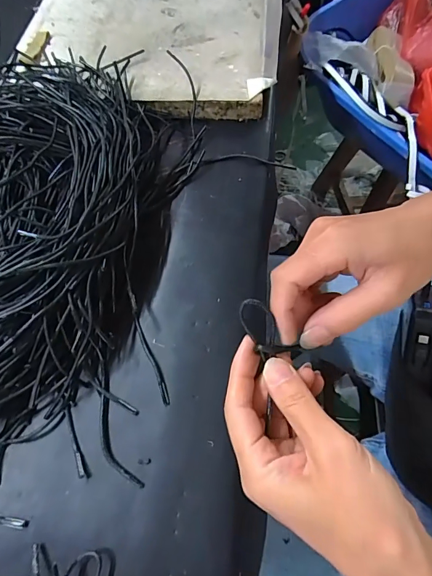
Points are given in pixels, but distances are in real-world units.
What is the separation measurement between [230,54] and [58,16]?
23.6cm

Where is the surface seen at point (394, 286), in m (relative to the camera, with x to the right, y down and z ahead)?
(0.100, -0.003, 0.214)

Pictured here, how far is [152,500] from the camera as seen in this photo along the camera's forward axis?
25.8 cm

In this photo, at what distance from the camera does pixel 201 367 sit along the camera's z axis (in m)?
0.288

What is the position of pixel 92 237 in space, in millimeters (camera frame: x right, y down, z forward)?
(-93, -40, 279)

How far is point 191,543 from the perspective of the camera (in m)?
0.249

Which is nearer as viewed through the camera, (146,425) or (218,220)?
(146,425)

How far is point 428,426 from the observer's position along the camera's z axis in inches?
12.93

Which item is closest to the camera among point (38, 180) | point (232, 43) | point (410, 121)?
point (38, 180)

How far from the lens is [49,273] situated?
0.873 feet

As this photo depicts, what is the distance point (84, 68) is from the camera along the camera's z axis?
360 millimetres

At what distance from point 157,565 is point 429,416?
23.4 centimetres

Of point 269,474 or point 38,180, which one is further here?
point 38,180

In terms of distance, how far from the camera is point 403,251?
212 mm

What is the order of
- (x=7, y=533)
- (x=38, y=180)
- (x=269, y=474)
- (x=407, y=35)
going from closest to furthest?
(x=269, y=474), (x=7, y=533), (x=38, y=180), (x=407, y=35)

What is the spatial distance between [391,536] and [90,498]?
0.594 feet

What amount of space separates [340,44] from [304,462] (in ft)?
1.943

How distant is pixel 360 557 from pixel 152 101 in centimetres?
38.7

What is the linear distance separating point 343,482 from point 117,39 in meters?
0.479

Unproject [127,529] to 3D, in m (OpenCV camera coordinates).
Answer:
(-0.055, 0.147, 0.253)

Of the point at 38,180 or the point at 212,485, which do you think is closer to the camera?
the point at 212,485

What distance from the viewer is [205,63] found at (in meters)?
0.388

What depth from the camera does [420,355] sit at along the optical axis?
1.067 feet
